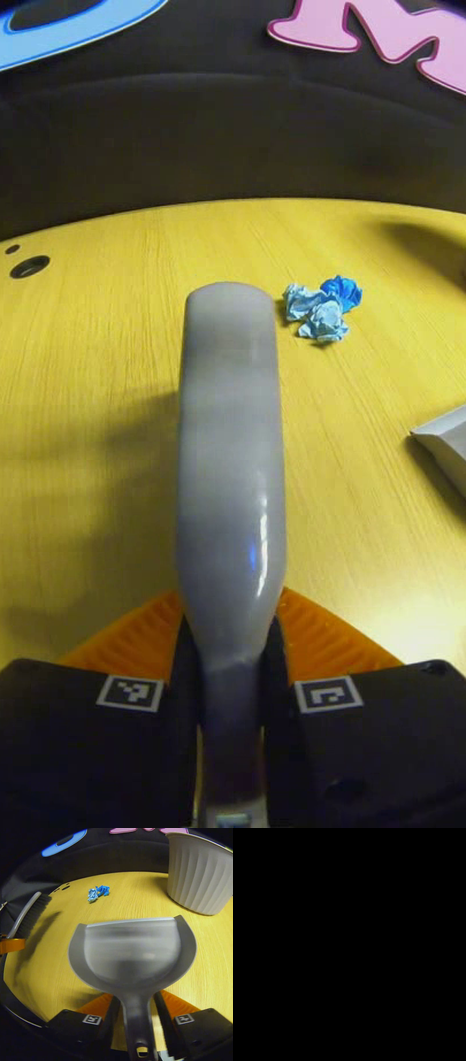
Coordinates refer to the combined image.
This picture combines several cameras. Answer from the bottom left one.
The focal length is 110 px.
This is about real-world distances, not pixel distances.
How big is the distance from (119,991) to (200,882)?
27.7cm

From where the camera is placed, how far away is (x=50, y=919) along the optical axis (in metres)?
0.306

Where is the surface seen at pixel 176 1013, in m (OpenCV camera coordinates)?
(0.053, 0.076, 0.066)

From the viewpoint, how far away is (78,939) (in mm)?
192

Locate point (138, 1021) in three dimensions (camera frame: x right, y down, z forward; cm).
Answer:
(2.0, 10.4, 8.9)

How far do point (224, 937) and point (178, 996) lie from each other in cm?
19.2

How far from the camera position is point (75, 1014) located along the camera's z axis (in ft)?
0.228

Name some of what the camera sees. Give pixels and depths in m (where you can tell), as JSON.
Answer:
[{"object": "grey dustpan", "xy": [132, 950], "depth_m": 0.174}, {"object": "bin", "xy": [204, 877]}]

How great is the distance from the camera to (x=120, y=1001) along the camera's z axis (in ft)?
0.369

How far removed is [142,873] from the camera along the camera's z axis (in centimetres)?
40.4

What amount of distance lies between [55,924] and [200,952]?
0.378m

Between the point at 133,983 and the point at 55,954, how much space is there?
0.185 m

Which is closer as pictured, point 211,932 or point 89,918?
point 211,932

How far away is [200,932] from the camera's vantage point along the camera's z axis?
0.164 m

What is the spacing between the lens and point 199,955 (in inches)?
5.49

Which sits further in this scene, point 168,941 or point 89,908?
point 89,908

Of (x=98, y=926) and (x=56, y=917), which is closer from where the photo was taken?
(x=98, y=926)

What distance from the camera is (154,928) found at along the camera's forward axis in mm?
177
